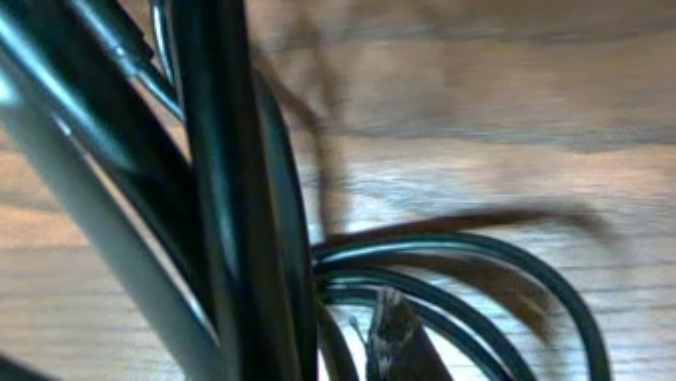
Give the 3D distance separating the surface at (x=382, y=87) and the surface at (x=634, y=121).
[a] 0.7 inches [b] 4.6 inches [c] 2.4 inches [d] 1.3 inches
c
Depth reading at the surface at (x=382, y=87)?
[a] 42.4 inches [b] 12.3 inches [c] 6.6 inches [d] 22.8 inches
c
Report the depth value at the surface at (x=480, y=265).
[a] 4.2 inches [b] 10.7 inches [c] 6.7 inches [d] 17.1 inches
c
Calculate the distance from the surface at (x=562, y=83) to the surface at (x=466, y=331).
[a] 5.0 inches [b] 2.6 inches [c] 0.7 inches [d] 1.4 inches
b
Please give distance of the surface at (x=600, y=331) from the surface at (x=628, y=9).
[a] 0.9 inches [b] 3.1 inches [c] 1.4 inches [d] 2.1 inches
b
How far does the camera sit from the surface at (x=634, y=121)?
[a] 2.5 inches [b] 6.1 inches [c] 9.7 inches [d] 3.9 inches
b
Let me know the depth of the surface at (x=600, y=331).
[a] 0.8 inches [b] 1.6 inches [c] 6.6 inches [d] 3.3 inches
c
